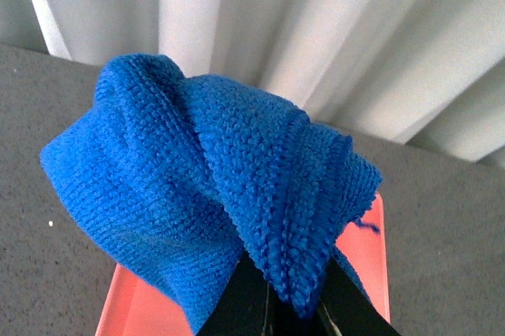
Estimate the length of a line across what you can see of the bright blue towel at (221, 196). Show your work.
True size ≈ 7.1 cm
Endpoints: (155, 287), (291, 103)
Size in the image = √((291 − 155)² + (287 − 103)²) = 229 px
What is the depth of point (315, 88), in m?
0.492
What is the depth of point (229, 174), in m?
0.080
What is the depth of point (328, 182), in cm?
8.3
